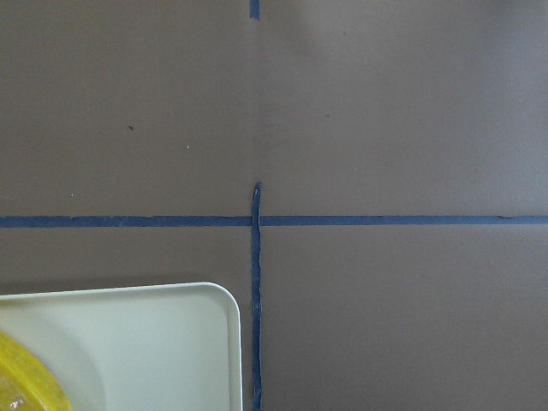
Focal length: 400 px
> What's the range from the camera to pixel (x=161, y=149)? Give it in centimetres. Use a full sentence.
The depth of pixel (x=161, y=149) is 37.9 centimetres.
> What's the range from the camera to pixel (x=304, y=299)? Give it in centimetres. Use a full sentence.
The depth of pixel (x=304, y=299) is 40.4 centimetres.
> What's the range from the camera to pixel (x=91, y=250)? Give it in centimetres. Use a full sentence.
The depth of pixel (x=91, y=250) is 35.9 centimetres.
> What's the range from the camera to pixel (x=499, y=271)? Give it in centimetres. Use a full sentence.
The depth of pixel (x=499, y=271) is 46.1 centimetres.
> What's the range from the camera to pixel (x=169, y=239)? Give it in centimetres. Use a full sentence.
The depth of pixel (x=169, y=239) is 37.5 centimetres.
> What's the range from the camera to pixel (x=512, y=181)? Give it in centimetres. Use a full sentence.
The depth of pixel (x=512, y=181) is 47.3 centimetres.
